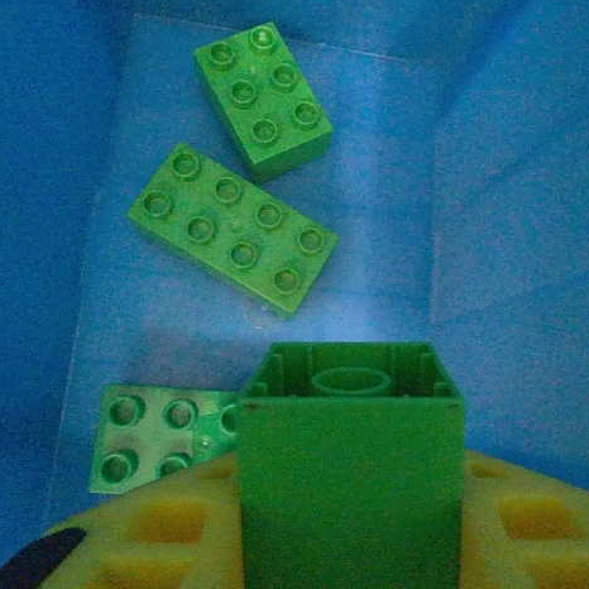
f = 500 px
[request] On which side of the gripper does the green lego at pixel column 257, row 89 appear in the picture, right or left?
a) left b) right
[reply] a
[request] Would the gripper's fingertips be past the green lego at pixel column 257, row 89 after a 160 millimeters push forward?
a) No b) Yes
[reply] b
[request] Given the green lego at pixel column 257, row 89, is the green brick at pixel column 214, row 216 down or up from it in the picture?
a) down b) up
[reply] a
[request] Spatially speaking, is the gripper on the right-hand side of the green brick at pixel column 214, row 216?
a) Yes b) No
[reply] a
